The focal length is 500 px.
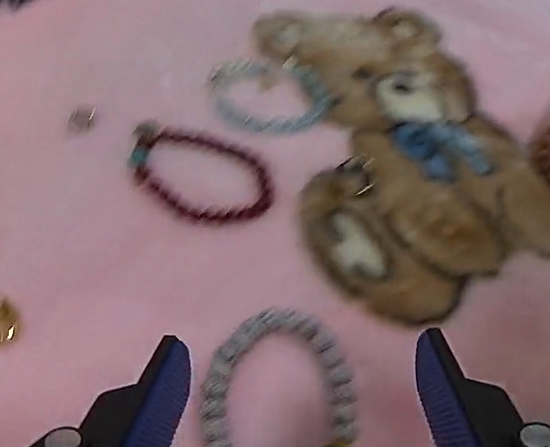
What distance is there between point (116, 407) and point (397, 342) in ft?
0.41

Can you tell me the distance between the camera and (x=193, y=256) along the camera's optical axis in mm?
195

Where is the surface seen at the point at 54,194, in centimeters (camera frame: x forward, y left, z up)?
(19.9, 9.6, 1.3)

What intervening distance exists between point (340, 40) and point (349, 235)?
0.15 meters

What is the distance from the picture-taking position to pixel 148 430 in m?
0.09

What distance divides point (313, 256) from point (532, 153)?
164 mm

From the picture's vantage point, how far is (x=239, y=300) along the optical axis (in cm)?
18.5

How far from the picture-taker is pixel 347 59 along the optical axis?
0.935 ft

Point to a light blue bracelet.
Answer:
(270, 96)

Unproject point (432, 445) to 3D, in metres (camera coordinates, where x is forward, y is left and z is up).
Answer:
(0.158, -0.056, -0.080)

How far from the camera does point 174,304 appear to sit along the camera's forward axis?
7.10 inches

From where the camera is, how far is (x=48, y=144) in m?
0.21

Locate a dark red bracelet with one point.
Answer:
(201, 177)

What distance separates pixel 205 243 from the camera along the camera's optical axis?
0.20 metres

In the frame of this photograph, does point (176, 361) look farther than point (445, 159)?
No

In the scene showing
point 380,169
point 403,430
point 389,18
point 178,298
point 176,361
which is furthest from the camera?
point 389,18

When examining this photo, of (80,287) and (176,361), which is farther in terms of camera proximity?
(80,287)

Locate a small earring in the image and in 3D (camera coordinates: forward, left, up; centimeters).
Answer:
[83,118], at (22.7, 9.5, 5.1)

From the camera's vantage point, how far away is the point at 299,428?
0.507ft

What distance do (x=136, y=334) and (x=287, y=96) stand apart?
0.492 feet
